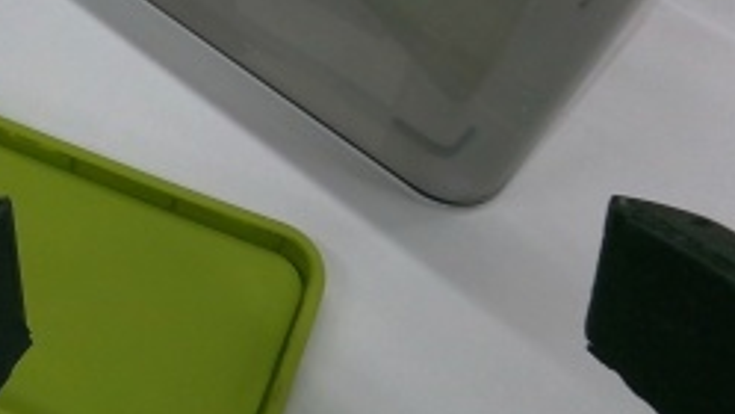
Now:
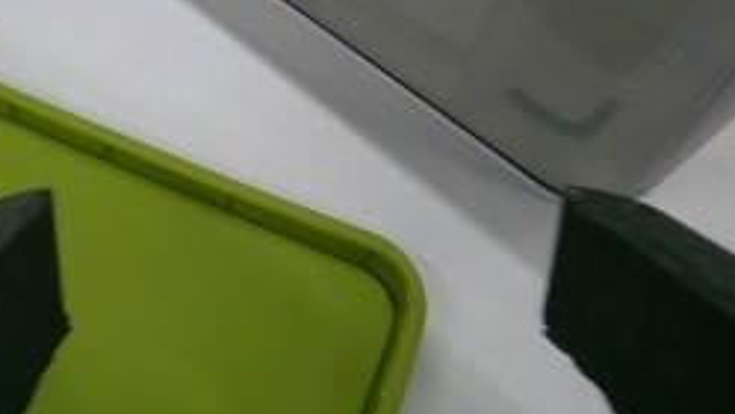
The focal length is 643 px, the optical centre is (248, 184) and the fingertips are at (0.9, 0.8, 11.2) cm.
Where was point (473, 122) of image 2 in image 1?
[367, 145]
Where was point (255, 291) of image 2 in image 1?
[192, 273]
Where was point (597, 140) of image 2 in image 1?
[459, 158]
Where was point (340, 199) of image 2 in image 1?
[262, 202]
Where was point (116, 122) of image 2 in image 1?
[80, 142]
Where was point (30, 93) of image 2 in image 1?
[8, 116]
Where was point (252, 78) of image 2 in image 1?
[191, 110]
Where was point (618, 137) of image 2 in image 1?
[475, 156]
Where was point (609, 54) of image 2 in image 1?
[463, 92]
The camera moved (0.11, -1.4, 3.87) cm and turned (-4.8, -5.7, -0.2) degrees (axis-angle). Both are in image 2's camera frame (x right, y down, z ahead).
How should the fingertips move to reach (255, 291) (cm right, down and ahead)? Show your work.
Same point in image 1: (192, 273)
Lens distortion: small
Without the rotation = (192, 273) rotated by (4.8, 5.7, 0.2) degrees = (256, 218)
Parallax in y = 218 - 291 = -73 px
Pixels from centre = 218 - 184 = 34 px
Depth = (focal length · move down - pixels from centre · move ahead) / parallax = (643 · (-1.4) - 34 · 3.87) / (-73) = (-900.2 - 131.58) / (-73) = -1031.78 / (-73) = 14.1 cm
Right of the camera = (x - centre x) · depth / focal length = (255 - 248) · 14.1 / 643 = 0.2 cm
Down from the camera = (y - centre y) · depth / focal length = (291 - 184) · 14.1 / 643 = 2.3 cm
From the fingertips = (right, down, depth) - fingertips = (0.2, 2.3, 14.1) - (0.9, 0.8, 11.2) = (-0.7, 1.5, 2.9) cm
Between the fingers? no
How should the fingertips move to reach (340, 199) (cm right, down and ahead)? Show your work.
Same point in image 1: (262, 202)
Lens distortion: small
Without the rotation = (262, 202) rotated by (4.8, 5.7, 0.2) degrees = (326, 148)
Parallax in y = 148 - 199 = -51 px
Pixels from centre = 148 - 184 = -36 px
Depth = (focal length · move down - pixels from centre · move ahead) / parallax = (643 · (-1.4) - (-36) · 3.87) / (-51) = (-900.2 - (-139.32)) / (-51) = -760.88 / (-51) = 14.9 cm
Right of the camera = (x - centre x) · depth / focal length = (340 - 248) · 14.9 / 643 = 2.1 cm
Down from the camera = (y - centre y) · depth / focal length = (199 - 184) · 14.9 / 643 = 0.3 cm
From the fingertips = (right, down, depth) - fingertips = (2.1, 0.3, 14.9) - (0.9, 0.8, 11.2) = (1.2, -0.5, 3.7) cm
Between the fingers? no
